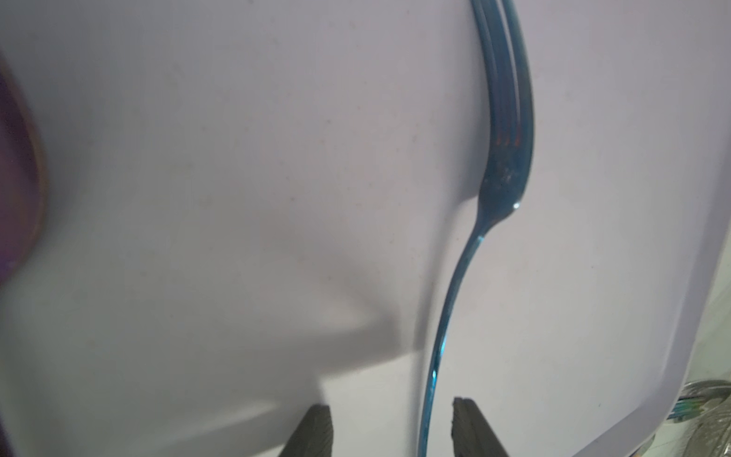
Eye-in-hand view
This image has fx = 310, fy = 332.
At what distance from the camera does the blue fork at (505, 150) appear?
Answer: Around 0.093 m
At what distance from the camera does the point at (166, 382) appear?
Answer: Around 0.073 m
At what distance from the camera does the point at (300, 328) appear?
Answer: Around 0.085 m
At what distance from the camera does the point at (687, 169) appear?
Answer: Around 0.157 m
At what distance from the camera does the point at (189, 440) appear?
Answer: Around 0.080 m
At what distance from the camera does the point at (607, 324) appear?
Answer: Around 0.162 m
